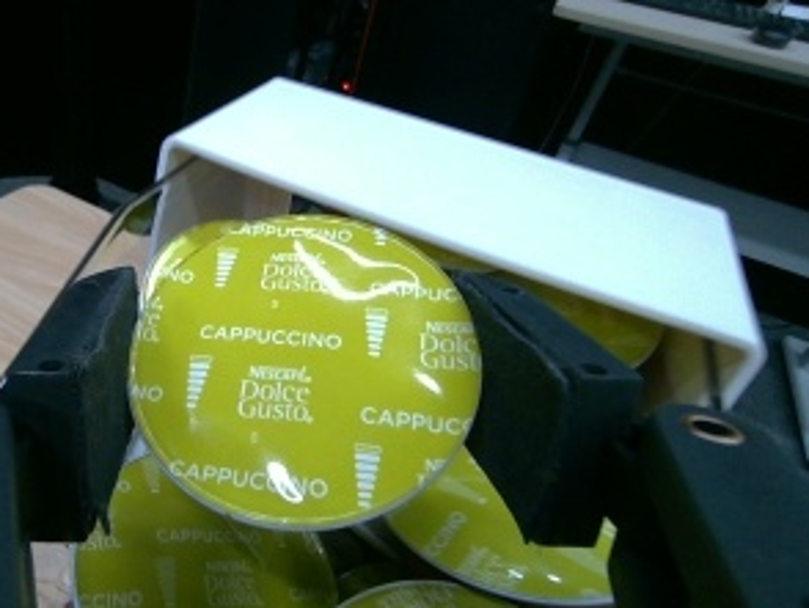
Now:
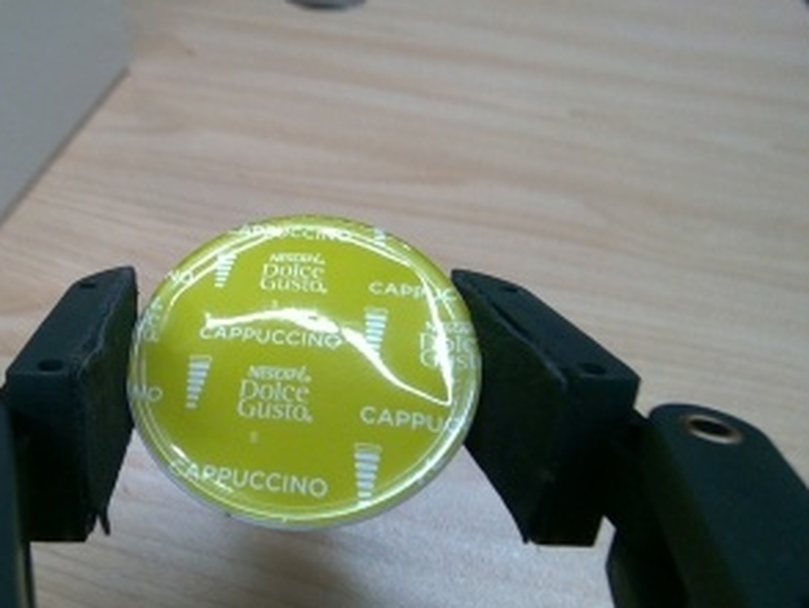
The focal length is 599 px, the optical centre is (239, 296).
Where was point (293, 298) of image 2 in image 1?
moved
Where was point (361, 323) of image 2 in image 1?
moved
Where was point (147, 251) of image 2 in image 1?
out of view
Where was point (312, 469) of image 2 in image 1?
moved
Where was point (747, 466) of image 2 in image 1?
on the gripper
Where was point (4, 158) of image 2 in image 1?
out of view
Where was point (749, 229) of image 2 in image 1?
out of view
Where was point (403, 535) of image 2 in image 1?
out of view
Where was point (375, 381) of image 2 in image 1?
moved
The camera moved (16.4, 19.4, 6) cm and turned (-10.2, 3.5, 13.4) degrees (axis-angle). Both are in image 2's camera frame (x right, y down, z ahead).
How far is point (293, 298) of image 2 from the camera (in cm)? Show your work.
Same point in image 1: it moved, so can't triangulate
Depth ≈ 9.3 cm
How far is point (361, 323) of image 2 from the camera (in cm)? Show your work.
Same point in image 1: it moved, so can't triangulate
Depth ≈ 9.1 cm
